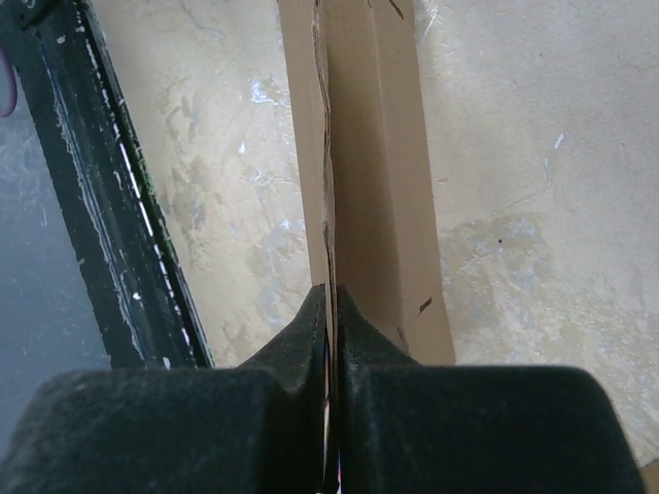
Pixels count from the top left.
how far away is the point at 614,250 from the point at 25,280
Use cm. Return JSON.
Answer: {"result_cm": 58.4}
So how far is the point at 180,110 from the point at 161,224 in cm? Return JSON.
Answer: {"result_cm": 10.8}
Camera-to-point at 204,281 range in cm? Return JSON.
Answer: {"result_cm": 37.2}
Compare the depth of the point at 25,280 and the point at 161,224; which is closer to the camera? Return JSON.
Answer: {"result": "point at 161,224"}
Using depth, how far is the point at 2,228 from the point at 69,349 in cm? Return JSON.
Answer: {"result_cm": 17.4}
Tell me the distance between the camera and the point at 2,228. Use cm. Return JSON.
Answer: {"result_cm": 48.1}
